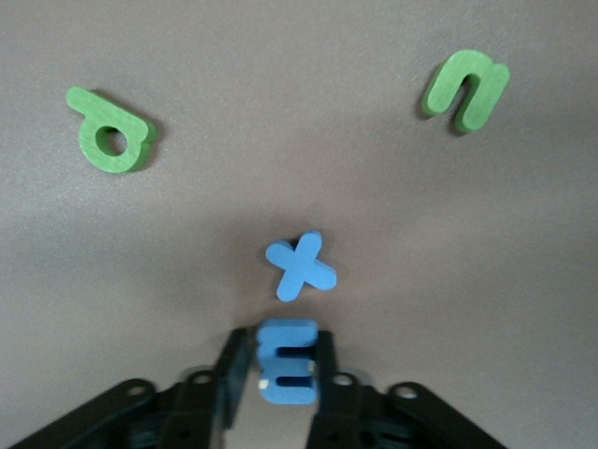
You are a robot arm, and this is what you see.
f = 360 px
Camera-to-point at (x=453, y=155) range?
0.138 m
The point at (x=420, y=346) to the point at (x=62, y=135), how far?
0.169 m
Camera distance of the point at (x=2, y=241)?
0.149 m
